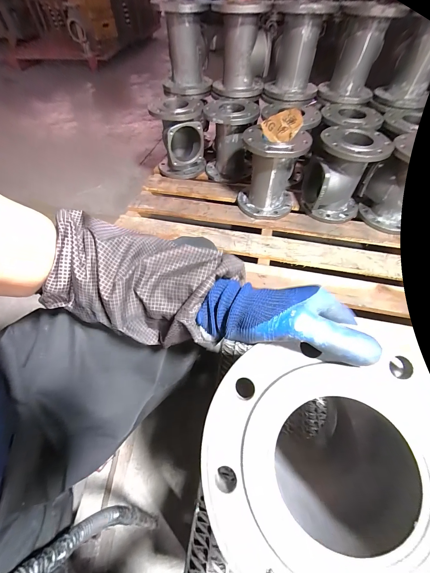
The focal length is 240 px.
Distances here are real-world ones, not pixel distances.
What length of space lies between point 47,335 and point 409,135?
1.044 meters

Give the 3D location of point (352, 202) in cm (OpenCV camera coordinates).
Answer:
(52.0, -31.4, 88.4)

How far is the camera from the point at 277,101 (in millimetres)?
882

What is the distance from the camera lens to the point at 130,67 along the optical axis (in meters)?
2.058

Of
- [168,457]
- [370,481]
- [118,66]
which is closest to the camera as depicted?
[370,481]

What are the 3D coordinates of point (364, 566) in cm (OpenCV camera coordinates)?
(10.0, 18.8, 15.6)

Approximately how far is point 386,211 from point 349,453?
82.3 cm

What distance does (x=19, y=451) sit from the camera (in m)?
0.256

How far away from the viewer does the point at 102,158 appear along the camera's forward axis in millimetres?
1352

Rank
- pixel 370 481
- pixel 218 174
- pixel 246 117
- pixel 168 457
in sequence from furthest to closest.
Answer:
1. pixel 218 174
2. pixel 246 117
3. pixel 168 457
4. pixel 370 481

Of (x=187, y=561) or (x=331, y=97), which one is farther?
(x=331, y=97)

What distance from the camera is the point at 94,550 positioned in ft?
1.512

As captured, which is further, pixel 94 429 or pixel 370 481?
pixel 94 429

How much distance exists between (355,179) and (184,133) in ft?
2.375

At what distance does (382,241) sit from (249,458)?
88.0 centimetres

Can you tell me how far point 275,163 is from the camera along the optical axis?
2.423ft

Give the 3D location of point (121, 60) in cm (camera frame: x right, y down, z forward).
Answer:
(-81.3, -197.0, 207.6)

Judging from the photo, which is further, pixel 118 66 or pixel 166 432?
pixel 118 66

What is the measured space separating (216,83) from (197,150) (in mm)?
255

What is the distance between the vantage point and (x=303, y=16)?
699 millimetres

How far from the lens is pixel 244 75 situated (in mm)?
898

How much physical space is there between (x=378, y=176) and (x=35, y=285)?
980mm

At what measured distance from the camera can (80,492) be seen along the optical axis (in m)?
0.362
